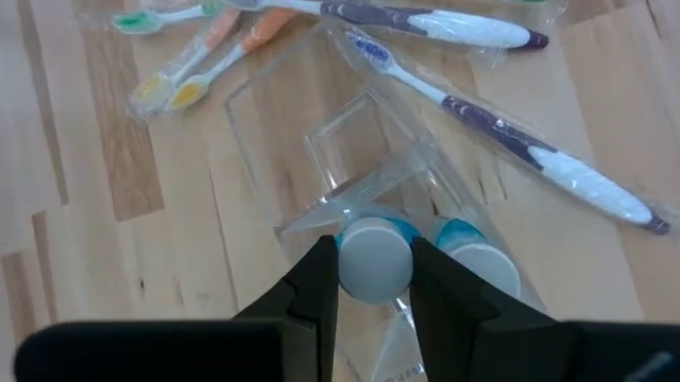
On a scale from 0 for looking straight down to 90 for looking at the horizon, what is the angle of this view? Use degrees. 17°
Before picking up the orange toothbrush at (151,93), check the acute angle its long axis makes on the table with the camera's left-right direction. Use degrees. 28°
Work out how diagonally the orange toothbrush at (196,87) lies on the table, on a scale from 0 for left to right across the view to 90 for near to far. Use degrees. 33°
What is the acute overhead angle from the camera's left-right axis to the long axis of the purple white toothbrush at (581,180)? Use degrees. 35°
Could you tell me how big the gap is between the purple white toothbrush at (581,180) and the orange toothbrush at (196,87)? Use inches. 1.4 inches
